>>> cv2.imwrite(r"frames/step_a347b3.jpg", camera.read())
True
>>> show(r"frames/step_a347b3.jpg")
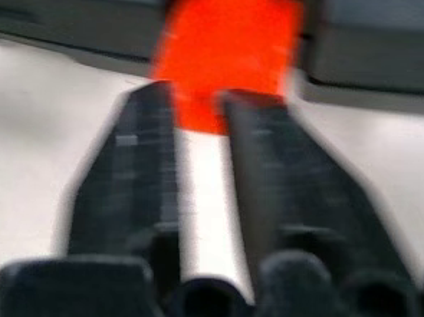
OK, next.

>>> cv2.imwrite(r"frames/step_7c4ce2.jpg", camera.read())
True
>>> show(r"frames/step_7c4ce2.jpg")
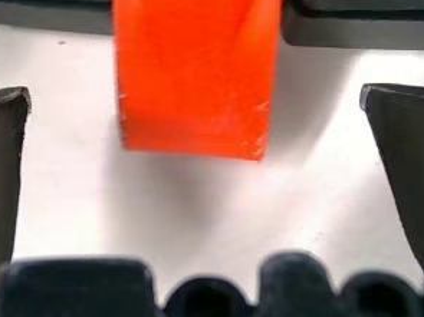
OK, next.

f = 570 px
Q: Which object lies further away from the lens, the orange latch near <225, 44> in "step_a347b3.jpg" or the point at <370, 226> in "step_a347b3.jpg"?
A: The orange latch near <225, 44> in "step_a347b3.jpg"
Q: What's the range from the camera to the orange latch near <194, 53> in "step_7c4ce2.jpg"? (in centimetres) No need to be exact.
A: Roughly 9cm
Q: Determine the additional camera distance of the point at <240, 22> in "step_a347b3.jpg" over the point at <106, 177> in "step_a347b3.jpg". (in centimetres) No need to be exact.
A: Roughly 5cm
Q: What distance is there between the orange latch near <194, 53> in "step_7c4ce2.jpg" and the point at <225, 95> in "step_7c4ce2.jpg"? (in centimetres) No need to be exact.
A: Roughly 1cm
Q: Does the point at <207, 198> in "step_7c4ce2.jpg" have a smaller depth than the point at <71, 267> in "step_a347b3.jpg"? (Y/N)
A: N
